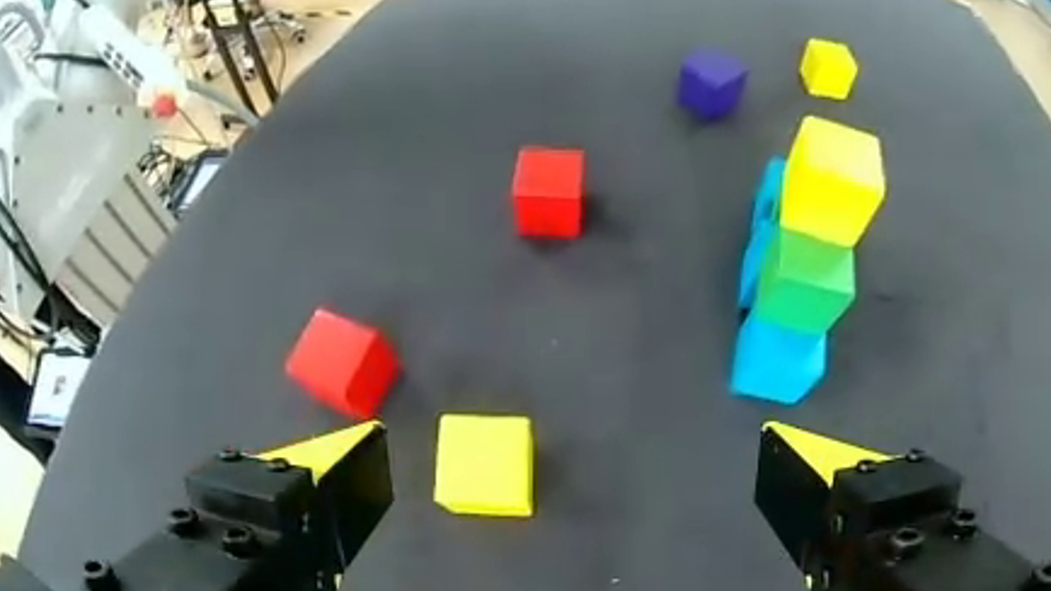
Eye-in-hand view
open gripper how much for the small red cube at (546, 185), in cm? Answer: 3.1 cm
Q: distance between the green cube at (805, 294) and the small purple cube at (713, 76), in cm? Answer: 16.9 cm
